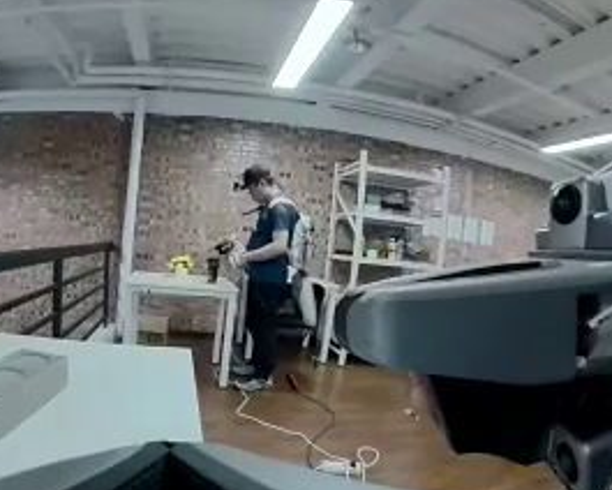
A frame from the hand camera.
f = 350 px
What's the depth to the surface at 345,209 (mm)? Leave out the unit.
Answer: 3547
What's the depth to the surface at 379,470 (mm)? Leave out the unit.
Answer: 1723
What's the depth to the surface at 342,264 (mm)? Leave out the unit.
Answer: 3845
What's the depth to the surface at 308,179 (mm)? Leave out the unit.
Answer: 3753
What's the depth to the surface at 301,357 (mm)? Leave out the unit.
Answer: 3354
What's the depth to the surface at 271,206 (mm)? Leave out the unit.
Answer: 2359
